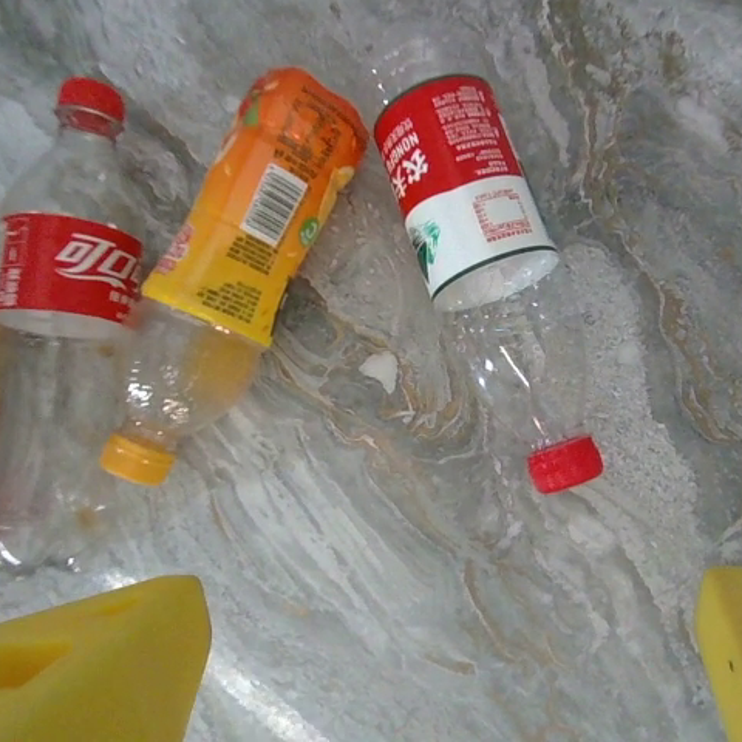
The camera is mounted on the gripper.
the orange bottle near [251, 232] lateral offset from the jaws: 9 cm left
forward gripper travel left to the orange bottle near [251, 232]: 20 cm
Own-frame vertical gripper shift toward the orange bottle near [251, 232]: Up
